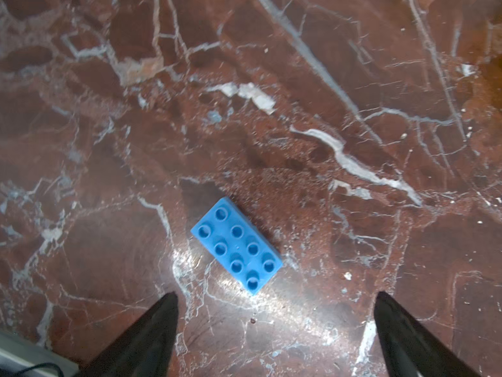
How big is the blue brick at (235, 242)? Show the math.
True size ≈ 6.3 cm
Endpoints: (207, 212), (269, 278)
Size in pixels = √((269 - 207)² + (278 - 212)²) = 91 px
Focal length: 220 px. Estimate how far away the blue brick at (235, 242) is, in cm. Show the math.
Distance = focal length × true size / size in pixels = 220 × 6.3 / 91 = 15.2 cm
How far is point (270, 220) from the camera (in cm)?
17.6
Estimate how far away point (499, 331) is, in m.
0.191
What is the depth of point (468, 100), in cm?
18.8
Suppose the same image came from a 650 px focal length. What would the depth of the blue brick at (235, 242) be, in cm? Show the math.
Distance = focal length × true size / size in pixels = 650 × 6.3 / 91 = 45.0 cm
